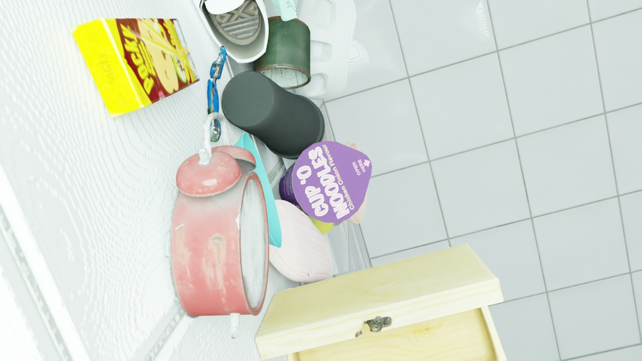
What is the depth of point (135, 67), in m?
0.35
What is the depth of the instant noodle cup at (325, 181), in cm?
73.5
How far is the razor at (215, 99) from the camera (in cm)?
52.7
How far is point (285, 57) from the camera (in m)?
0.65
